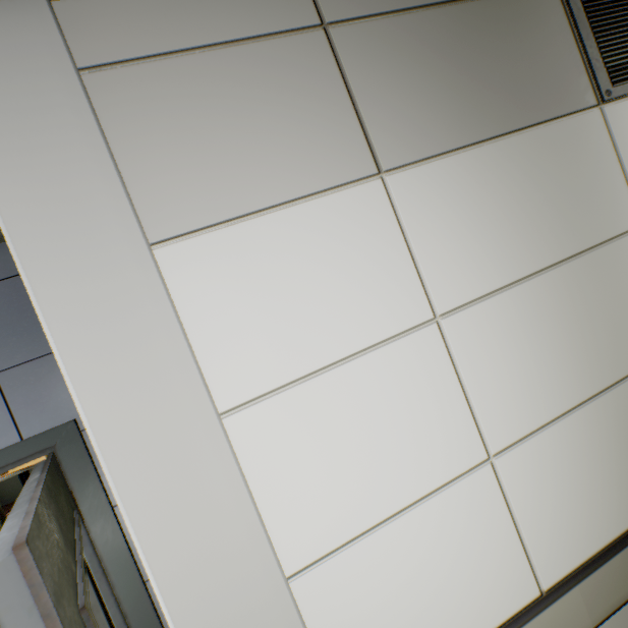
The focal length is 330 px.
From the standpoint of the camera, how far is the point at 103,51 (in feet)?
2.90

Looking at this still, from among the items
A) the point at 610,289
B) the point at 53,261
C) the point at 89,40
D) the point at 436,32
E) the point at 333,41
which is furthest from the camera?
the point at 610,289

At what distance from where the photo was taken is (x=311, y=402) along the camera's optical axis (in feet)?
3.14

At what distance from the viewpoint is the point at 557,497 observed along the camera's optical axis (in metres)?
1.14

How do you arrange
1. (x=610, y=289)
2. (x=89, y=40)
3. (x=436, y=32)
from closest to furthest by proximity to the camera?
(x=89, y=40) → (x=436, y=32) → (x=610, y=289)

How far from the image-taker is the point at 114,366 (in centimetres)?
81

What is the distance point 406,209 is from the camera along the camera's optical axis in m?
1.07

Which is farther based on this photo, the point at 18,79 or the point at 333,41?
the point at 333,41

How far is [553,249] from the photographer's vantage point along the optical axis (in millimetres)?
1197

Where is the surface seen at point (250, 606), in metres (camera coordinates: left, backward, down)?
(0.17, -0.85, 0.77)

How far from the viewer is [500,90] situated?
1.18 meters

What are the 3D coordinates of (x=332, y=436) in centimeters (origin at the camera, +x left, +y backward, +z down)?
(-5, -96, 36)

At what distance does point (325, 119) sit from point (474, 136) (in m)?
0.54

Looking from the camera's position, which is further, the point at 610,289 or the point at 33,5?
the point at 610,289

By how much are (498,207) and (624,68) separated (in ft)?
2.84

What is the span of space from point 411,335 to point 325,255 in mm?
374

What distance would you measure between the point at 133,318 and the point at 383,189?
83 cm

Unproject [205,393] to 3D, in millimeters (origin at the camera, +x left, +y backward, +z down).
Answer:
(289, -858, 210)

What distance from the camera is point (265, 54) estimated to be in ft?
3.24

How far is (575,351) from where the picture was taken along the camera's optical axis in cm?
119

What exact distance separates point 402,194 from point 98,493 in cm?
224

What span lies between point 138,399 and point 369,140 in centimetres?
102

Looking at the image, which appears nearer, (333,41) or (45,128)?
(45,128)
